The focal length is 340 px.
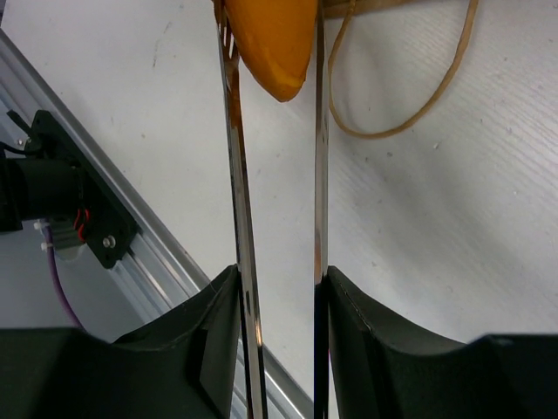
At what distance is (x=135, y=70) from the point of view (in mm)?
330

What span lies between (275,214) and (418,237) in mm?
110

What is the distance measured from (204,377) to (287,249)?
0.677ft

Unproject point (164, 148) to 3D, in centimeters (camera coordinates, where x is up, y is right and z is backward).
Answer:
(6.3, -11.6, -32.6)

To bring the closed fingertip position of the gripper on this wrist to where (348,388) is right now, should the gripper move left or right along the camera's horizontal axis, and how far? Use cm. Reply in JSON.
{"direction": "right", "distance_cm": 1.8}

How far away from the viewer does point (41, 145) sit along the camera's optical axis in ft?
1.292

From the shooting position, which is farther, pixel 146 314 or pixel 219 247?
pixel 146 314

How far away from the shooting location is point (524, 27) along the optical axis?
0.184m

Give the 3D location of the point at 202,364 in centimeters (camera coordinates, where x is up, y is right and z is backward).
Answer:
(-2.9, -1.6, -6.7)

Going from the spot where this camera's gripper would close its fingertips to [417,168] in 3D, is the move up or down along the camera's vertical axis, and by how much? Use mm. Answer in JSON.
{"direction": "up", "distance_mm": 47}

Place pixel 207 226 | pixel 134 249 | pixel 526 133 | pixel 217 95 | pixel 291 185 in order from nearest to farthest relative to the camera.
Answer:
pixel 526 133
pixel 291 185
pixel 217 95
pixel 207 226
pixel 134 249

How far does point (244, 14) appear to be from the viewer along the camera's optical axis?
0.130m

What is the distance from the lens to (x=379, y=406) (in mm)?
63

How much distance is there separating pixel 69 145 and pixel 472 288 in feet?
1.356

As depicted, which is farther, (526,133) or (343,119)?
(343,119)

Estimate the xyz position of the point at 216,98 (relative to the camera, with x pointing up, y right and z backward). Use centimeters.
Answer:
(9.8, -5.8, -28.8)

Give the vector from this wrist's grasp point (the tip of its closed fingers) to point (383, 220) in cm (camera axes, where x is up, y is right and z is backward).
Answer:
(1.4, 6.8, -8.5)

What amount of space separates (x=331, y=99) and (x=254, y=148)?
2.91 inches

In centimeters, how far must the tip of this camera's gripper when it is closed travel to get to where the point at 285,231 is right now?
12.4

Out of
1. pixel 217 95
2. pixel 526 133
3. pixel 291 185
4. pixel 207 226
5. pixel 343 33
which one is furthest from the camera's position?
pixel 207 226

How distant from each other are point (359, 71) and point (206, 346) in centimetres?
21.2

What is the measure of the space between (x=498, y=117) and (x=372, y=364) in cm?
18.7

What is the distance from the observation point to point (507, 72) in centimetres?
19.0

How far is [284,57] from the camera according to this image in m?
0.139

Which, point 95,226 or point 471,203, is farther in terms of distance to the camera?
point 95,226

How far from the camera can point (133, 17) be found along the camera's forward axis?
1.059ft

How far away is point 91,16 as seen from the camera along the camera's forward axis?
351 mm
